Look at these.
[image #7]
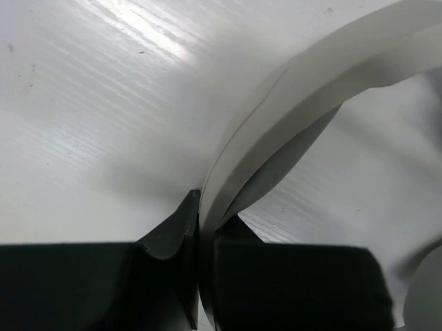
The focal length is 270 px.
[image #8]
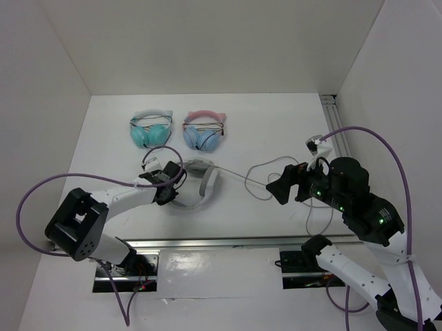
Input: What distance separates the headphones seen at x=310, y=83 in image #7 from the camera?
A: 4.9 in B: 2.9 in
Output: B
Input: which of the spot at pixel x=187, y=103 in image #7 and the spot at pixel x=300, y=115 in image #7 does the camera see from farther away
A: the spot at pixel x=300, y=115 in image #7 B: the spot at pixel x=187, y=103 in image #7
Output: B
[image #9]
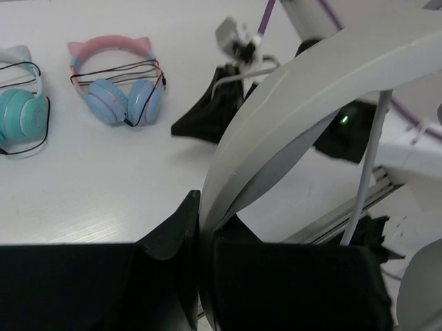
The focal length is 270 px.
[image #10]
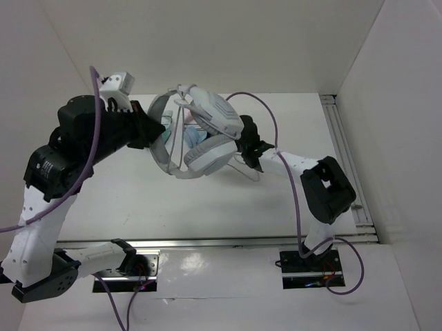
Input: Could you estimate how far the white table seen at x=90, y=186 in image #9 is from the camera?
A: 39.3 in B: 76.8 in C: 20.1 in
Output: C
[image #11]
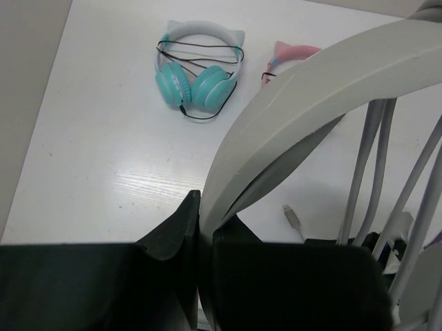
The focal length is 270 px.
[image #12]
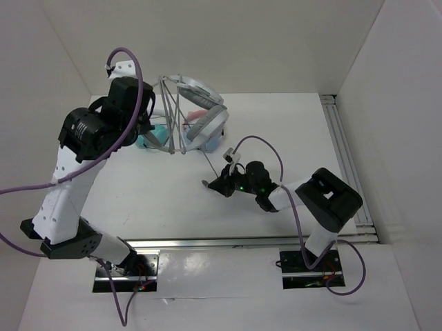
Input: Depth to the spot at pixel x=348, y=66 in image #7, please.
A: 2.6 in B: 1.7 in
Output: A
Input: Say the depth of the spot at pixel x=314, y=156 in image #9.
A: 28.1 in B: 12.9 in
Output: A
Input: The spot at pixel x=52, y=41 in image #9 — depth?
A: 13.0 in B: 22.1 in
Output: B
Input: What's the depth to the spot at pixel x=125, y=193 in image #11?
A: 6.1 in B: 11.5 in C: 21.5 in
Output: C
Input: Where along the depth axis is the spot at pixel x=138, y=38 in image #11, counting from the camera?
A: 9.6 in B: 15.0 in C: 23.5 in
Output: C
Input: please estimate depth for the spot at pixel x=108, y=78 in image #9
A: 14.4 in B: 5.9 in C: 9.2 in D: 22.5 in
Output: D
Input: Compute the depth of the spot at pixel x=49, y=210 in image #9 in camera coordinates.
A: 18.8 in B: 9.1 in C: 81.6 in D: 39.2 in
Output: A
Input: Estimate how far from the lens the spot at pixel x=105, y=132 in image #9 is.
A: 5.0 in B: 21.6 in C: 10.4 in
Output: B
